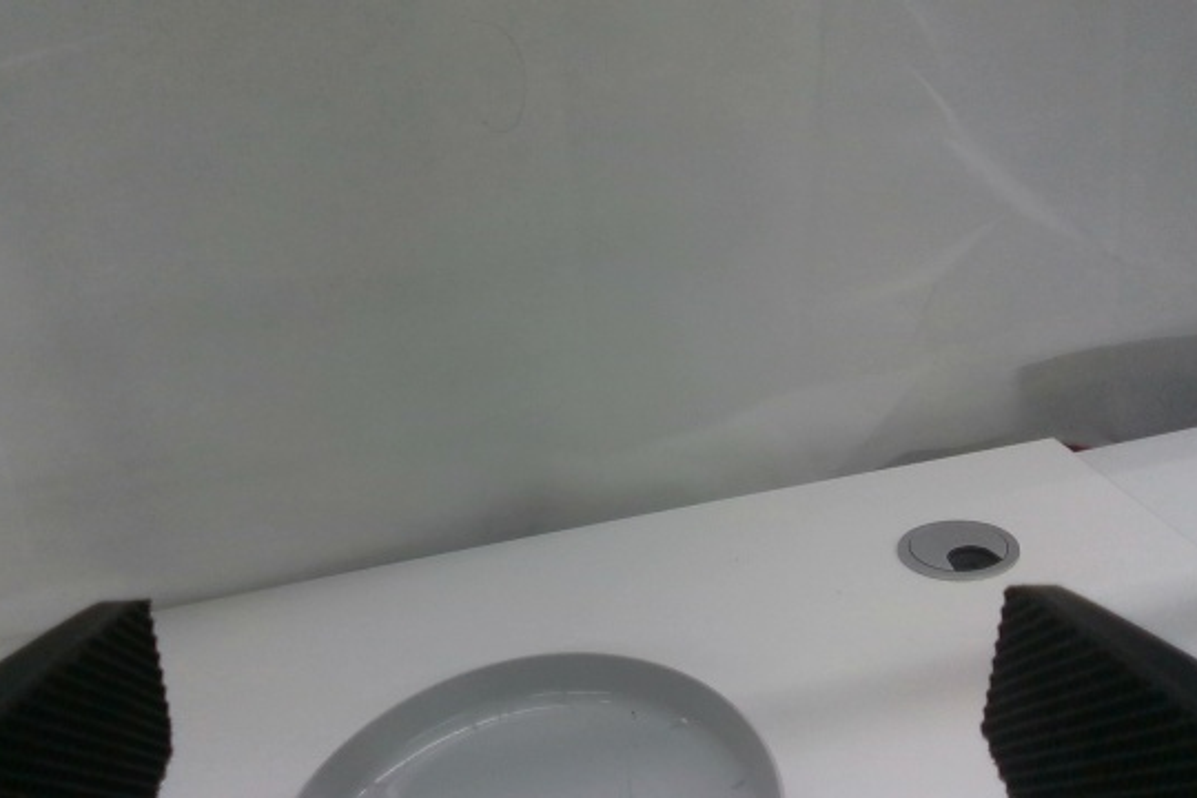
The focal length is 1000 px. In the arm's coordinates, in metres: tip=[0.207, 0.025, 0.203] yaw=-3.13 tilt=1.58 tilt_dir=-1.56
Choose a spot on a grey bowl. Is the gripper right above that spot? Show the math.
Grey bowl: at (544, 743)
Going straight down, the gripper lands: below the image
Error right in the image ≈ -0.033 m
Error up in the image ≈ 0.243 m
Image right, in the arm's axes = (cos(yaw), sin(yaw)) = (cos(-3.13), sin(-3.13)) = (-1.000, -0.012)
Image up, in the arm's axes = (-sin(yaw), cos(yaw)) = (0.012, -1.000)
Move = error right × image right + error up × image up = -0.033 × (-1.000, -0.012) + 0.243 × (0.012, -1.000) = (0.036, -0.243) m
Goal = tip + move = (0.207, 0.025) + (0.036, -0.243) = (0.243, -0.218) m
Length of the move = √(0.036² + (-0.243)²) = 0.246 m
Lined up (within 0.02 m)? 0.246 ≥ 0.02, so no
